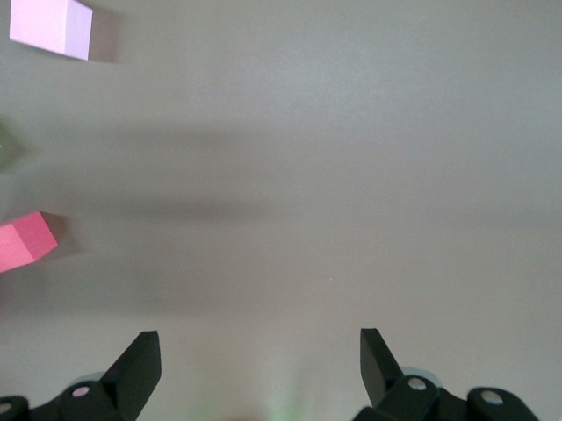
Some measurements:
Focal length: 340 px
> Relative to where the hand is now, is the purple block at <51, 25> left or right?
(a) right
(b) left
b
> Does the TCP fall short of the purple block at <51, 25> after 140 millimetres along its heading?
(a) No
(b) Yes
b
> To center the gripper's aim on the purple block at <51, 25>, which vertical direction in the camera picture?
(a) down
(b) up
b
